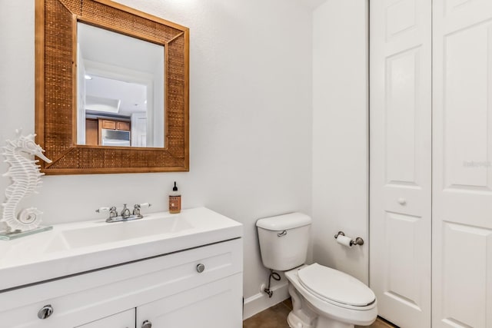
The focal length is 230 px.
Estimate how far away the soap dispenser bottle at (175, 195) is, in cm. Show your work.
Opposite edges: (174, 181), (174, 213)
Physical size ≈ 18.1 cm
Size in the image = 213 − 181 = 32 px
Distance from the camera = focal length × physical size ÷ size in the image = 230 × 18.1 ÷ 32 = 130.1 cm
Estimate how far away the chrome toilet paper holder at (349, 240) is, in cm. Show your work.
Opposite edges: (334, 235), (363, 244)
Physical size ≈ 22.2 cm
Size in the image = √((363 − 334)² + (244 − 235)²) = 30 px
Distance from the camera = focal length × physical size ÷ size in the image = 230 × 22.2 ÷ 30 = 170.2 cm
